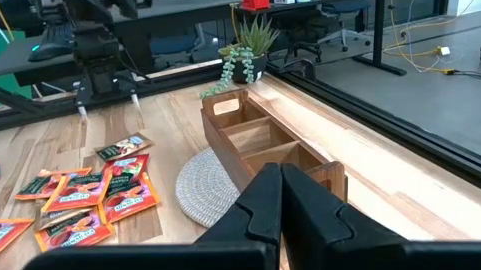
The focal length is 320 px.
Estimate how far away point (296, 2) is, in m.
2.493
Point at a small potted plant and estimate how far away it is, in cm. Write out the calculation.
Pixel: (243, 55)
Edge pixels: (219, 52), (263, 70)
Span in pixels = √((263 - 219)² + (70 - 52)²) = 48 px
True span ≈ 10.7 cm
Distance from the camera = focal length × true span / span in pixels = 320 × 10.7 / 48 = 71.3 cm
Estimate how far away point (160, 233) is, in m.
0.332
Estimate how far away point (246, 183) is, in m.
0.335
